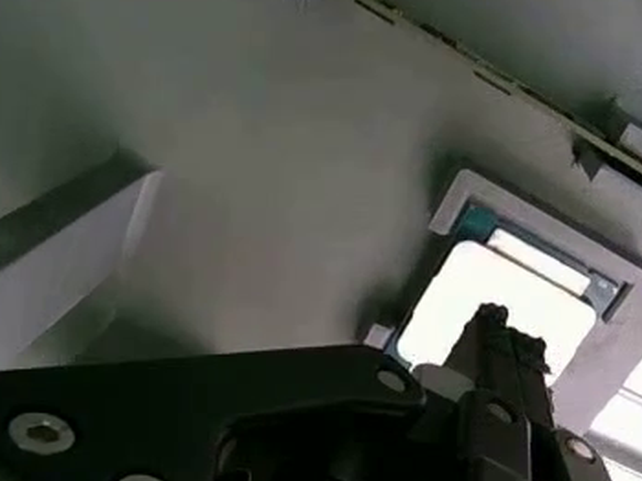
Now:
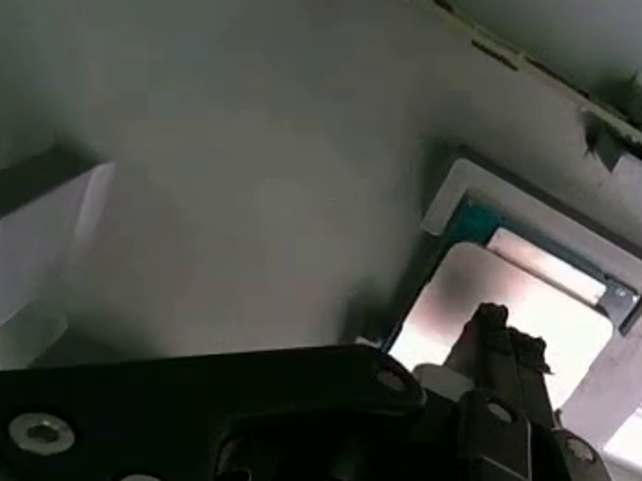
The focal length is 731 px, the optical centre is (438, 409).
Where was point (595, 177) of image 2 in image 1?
[579, 185]
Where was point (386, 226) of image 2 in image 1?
[398, 228]
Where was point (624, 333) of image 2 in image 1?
[606, 320]
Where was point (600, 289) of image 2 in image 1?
[585, 281]
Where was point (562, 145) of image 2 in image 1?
[550, 158]
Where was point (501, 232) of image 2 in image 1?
[499, 232]
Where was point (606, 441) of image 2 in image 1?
[592, 419]
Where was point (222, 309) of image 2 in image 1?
[253, 301]
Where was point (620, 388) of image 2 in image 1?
[605, 371]
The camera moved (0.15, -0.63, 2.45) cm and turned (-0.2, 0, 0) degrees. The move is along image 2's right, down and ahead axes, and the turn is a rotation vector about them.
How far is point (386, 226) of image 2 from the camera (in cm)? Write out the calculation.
Same point in image 1: (398, 228)
Lens distortion: small
Without the rotation = (398, 228) rotated by (0.2, 0, 0) degrees = (398, 225)
Parallax in x = 398 - 386 = 12 px
Pixels from centre = 398 - 438 = -40 px
Depth = (focal length · move right - pixels from centre · move ahead) / parallax = (731 · 0.15 - (-40) · 2.45) / 12 = (109.65 - (-98)) / 12 = 207.65 / 12 = 17.3 cm
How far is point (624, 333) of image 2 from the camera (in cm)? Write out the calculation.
Same point in image 1: (606, 320)
Lens distortion: small
Without the rotation = (606, 320) rotated by (0.2, 0, 0) degrees = (606, 317)
Parallax in x = 606 - 624 = -18 px
Pixels from centre = 606 - 438 = 168 px
Depth = (focal length · move right - pixels from centre · move ahead) / parallax = (731 · 0.15 - 168 · 2.45) / (-18) = (109.65 - 411.6) / (-18) = -301.95 / (-18) = 16.8 cm
